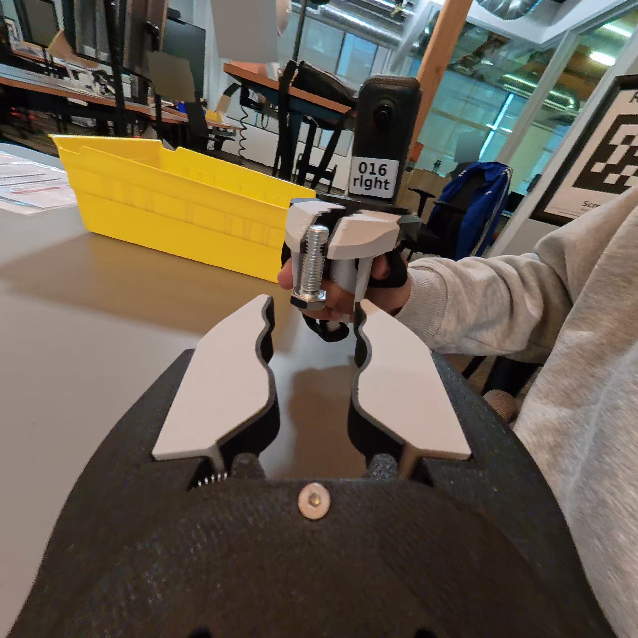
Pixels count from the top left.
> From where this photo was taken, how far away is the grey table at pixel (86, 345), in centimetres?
21 cm.
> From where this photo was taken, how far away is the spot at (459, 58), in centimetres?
434 cm.
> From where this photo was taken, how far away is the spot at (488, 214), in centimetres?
184 cm.
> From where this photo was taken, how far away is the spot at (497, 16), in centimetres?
280 cm.
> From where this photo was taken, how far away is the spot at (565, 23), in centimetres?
264 cm.
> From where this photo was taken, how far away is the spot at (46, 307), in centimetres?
23 cm.
